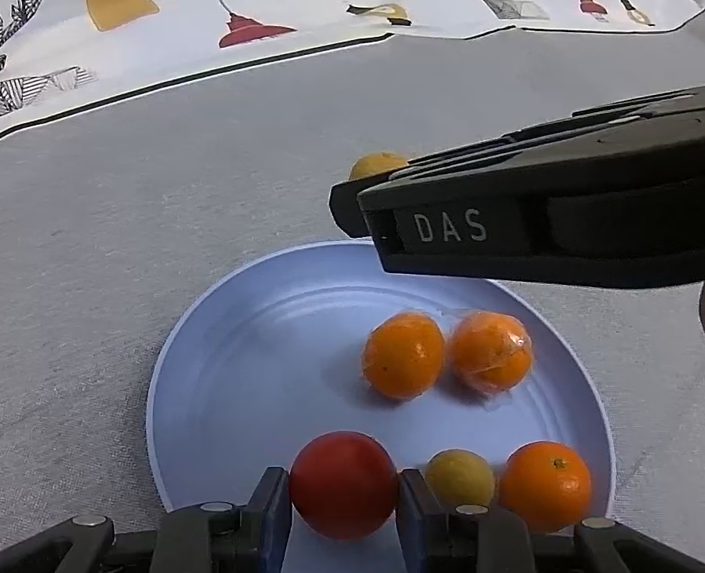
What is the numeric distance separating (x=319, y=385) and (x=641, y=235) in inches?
7.86

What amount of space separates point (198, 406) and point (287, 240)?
0.393 feet

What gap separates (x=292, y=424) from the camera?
243 mm

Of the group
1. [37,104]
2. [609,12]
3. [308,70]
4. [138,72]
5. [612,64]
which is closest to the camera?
[37,104]

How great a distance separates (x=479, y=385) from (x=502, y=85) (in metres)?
0.358

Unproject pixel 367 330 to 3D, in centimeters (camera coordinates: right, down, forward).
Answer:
(0.7, 2.1, 28.5)

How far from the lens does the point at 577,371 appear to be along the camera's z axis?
268 mm

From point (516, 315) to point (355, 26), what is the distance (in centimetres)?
37.3

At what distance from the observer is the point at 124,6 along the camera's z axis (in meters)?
0.462

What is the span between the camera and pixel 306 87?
44.1 centimetres

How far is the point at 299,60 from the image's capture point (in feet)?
1.547

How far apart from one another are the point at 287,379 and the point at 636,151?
0.206m

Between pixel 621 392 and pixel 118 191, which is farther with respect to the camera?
pixel 118 191

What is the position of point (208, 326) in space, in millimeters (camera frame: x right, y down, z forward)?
(-64, 17, 253)

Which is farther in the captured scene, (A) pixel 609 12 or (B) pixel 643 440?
(A) pixel 609 12

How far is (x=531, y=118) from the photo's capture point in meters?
0.486

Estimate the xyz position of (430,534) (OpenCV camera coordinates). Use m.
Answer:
(0.015, 0.046, 0.102)

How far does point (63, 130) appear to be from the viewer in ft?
1.159

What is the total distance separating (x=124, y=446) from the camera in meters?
0.225

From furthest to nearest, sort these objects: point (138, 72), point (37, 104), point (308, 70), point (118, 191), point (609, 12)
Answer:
1. point (609, 12)
2. point (308, 70)
3. point (138, 72)
4. point (37, 104)
5. point (118, 191)

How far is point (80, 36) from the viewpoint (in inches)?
17.21

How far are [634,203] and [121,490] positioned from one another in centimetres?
21.1

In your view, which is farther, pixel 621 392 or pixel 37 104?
pixel 37 104
